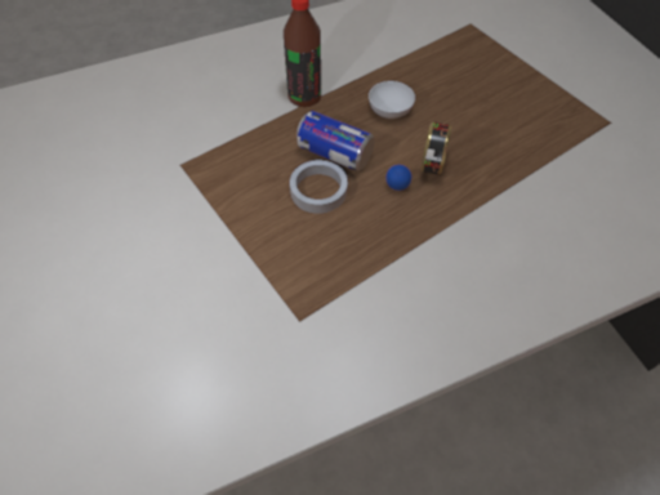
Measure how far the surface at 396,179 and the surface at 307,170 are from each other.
~15 cm
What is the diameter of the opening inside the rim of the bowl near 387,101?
~8 cm
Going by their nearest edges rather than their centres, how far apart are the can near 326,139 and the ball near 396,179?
~5 cm
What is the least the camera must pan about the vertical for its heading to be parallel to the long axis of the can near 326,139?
~61 degrees
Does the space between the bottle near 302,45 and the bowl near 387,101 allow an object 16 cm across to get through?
nope
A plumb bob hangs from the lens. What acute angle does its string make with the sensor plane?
~56 degrees
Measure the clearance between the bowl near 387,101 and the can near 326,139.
~7 cm
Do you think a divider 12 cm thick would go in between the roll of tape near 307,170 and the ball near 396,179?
nope
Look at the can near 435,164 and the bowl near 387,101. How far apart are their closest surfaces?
~7 cm
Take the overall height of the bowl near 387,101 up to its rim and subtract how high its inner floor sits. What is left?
~3 cm
